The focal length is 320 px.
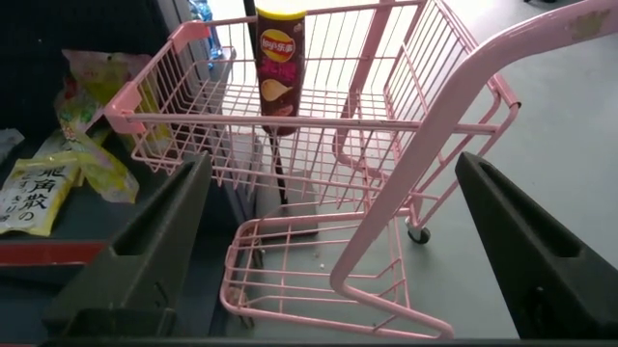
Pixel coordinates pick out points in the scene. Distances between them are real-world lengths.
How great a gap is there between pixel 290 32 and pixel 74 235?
1.559 feet

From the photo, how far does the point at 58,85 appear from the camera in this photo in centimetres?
61.8

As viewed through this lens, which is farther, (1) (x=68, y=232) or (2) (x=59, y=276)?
(2) (x=59, y=276)

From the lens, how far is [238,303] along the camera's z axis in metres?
0.86

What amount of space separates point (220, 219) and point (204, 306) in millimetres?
245

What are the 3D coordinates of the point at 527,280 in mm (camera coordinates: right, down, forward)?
(59, 29, 84)

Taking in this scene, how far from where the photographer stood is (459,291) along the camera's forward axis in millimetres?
1010

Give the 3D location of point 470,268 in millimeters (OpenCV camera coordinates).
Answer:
(548, 322, 1055)

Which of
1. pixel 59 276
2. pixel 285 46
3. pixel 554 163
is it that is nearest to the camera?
pixel 285 46

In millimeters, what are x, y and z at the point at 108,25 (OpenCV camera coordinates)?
(-329, -245, 525)

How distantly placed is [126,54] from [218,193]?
16.52 inches

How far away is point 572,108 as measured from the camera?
156.1 cm

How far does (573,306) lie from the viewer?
0.07 m

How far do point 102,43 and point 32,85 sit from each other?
0.682 ft

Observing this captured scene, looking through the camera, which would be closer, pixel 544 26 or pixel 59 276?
pixel 544 26

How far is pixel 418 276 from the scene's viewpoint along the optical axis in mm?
1051

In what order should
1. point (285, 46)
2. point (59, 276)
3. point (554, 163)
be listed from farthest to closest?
point (554, 163) > point (59, 276) > point (285, 46)

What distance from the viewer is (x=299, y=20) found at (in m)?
0.42

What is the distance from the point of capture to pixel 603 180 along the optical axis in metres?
1.27

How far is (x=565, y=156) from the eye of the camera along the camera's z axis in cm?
135.6

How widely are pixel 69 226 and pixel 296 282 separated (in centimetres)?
67.7

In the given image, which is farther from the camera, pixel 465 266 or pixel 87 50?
pixel 465 266

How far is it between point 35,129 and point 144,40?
387 mm
